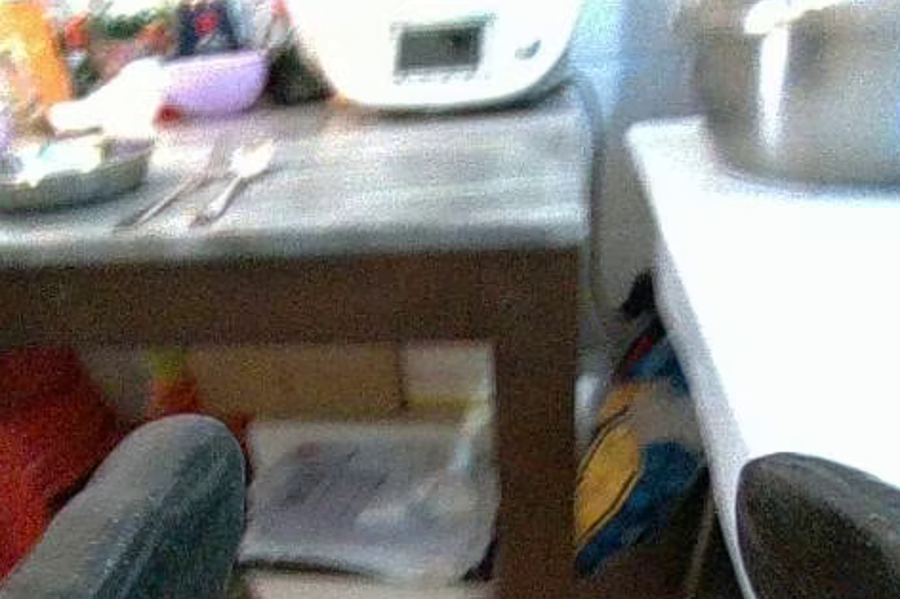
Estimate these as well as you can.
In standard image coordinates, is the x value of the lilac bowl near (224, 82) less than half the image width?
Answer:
yes
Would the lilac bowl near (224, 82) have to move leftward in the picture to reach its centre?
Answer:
no
